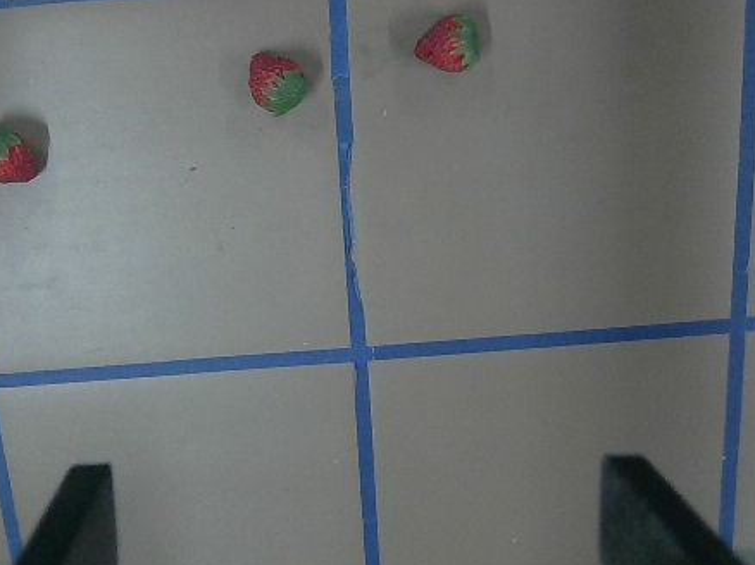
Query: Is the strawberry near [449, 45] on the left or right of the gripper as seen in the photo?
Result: right
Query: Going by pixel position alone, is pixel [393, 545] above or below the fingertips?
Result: below
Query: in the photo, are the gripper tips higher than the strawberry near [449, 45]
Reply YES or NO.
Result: NO
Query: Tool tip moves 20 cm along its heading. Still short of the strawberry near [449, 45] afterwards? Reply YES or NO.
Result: YES
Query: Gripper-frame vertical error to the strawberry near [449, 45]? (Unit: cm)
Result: 10.7 up
